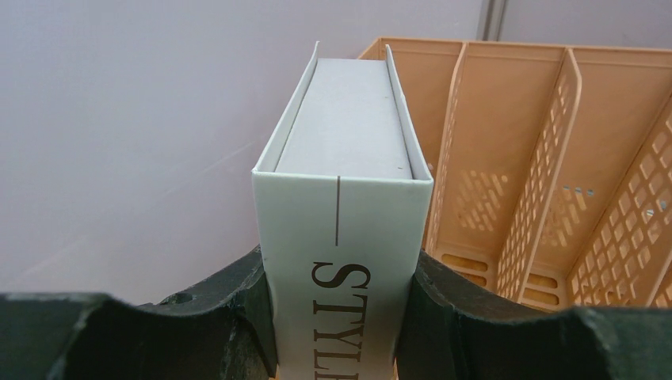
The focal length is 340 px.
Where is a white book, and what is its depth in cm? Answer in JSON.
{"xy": [341, 177], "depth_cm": 8.0}
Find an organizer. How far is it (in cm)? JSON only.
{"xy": [542, 118], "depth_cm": 31.8}
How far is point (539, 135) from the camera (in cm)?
32.8
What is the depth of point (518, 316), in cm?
6.1
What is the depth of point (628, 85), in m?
0.277
